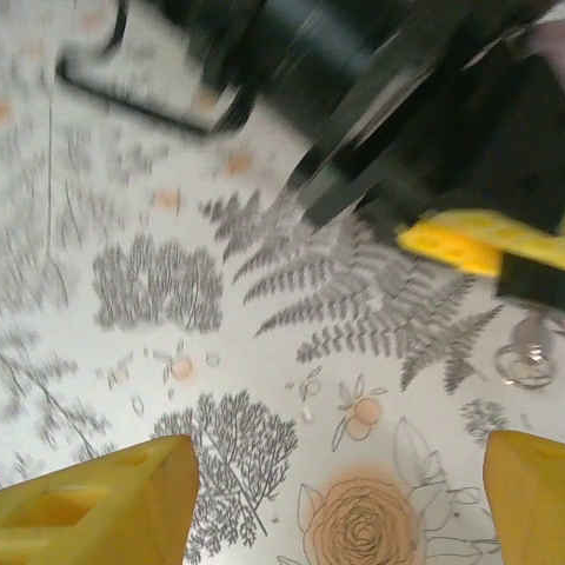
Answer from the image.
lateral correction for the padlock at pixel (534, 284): right
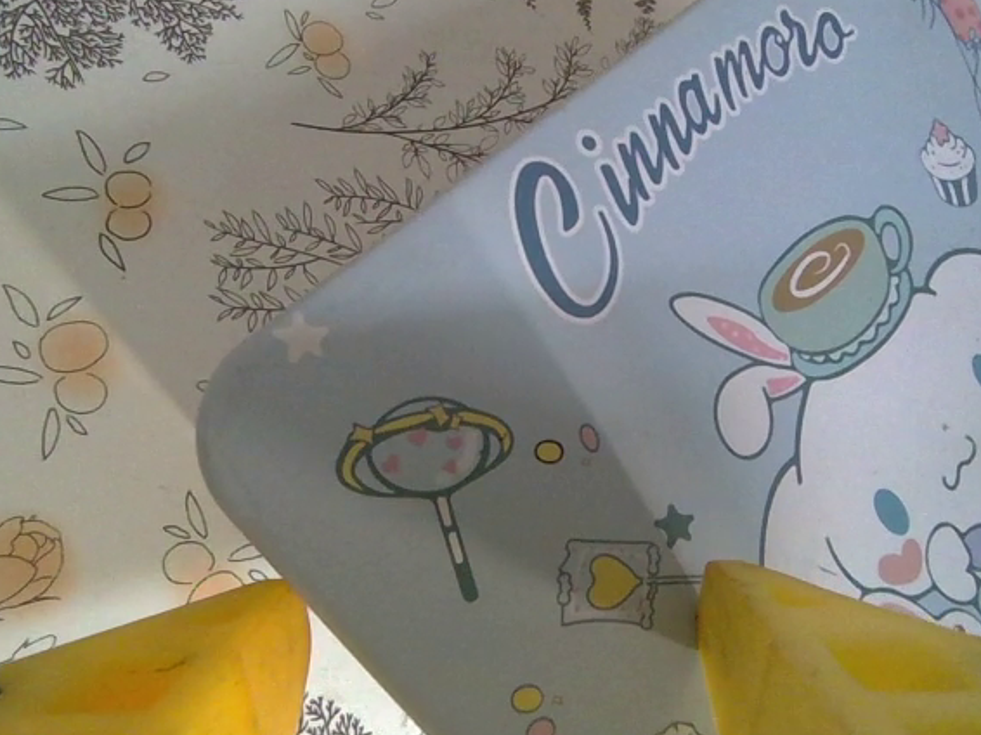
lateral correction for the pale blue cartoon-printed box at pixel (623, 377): right
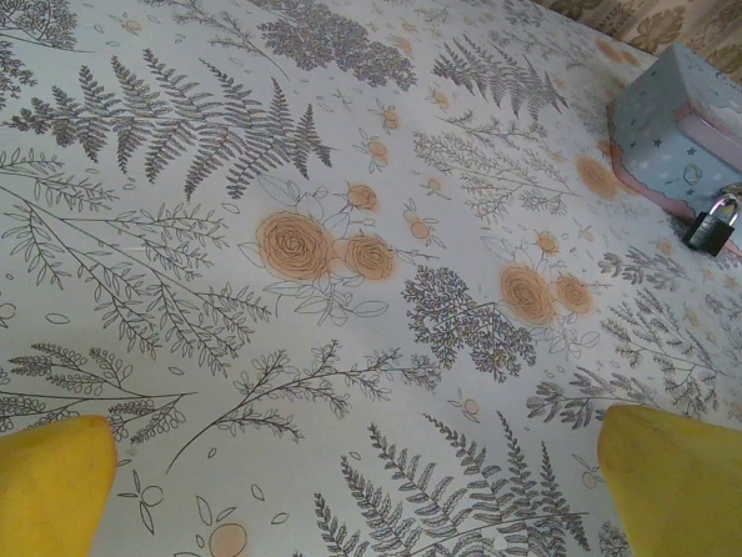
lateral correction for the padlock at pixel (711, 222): right
